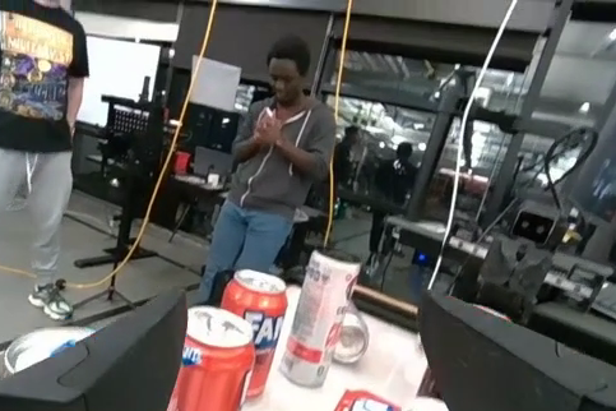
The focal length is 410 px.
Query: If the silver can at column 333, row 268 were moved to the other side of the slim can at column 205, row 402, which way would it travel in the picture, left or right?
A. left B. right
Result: A.
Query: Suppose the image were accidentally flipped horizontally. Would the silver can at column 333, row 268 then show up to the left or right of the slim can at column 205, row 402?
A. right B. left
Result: B.
